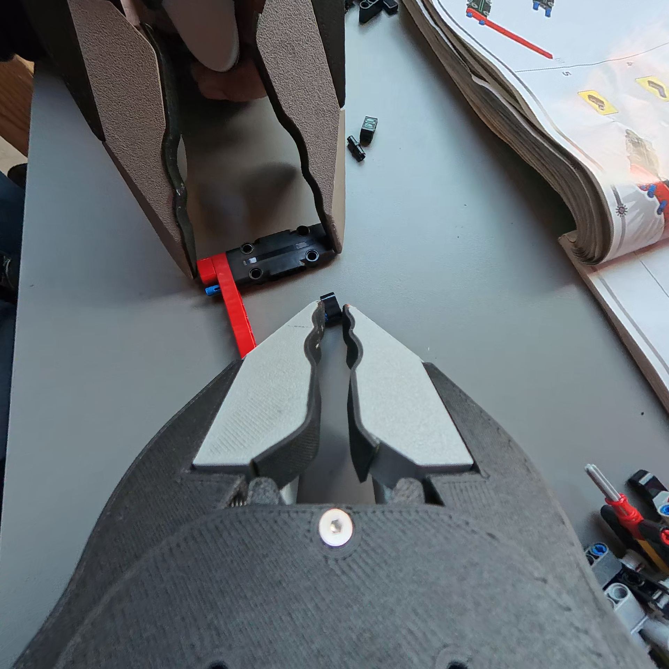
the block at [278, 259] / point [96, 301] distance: 4.1 inches
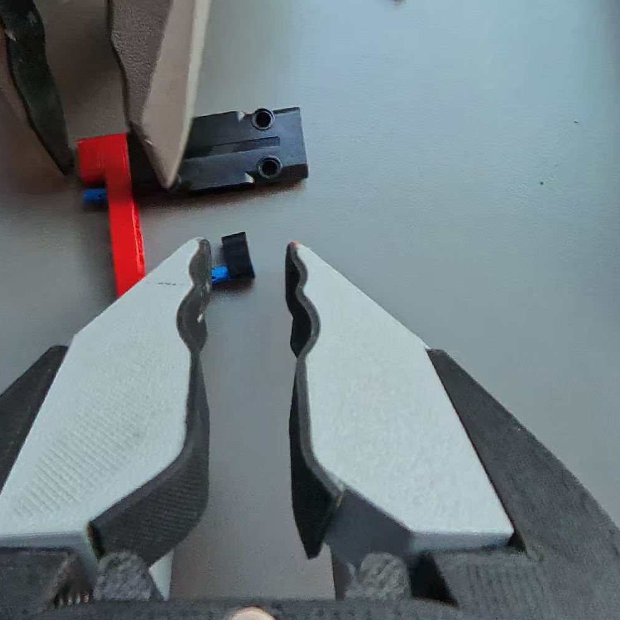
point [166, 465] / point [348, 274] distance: 4.1 inches
